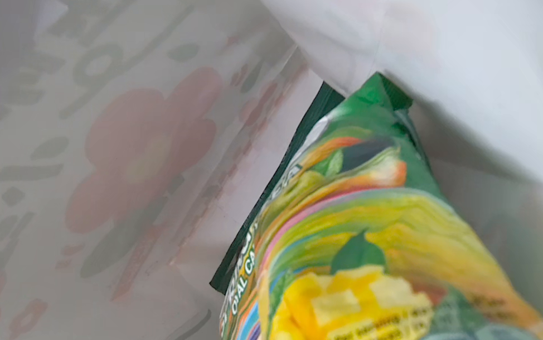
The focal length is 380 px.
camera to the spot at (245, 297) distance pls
Its depth is about 11.0 cm.
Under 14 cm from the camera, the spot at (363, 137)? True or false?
True.
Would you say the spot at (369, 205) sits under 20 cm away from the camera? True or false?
True.
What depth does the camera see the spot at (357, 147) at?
Maybe 10.2 cm.
